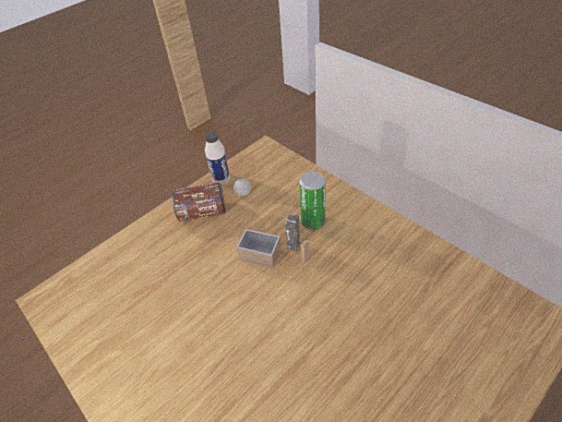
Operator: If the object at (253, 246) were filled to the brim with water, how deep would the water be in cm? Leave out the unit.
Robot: 4.2
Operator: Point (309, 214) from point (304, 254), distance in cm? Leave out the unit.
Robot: 8.8
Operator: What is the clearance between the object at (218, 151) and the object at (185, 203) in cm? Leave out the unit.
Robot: 4.6
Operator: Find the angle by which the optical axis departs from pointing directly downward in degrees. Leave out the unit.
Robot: 42
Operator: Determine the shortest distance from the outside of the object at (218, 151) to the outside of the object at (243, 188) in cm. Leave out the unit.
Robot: 4.0
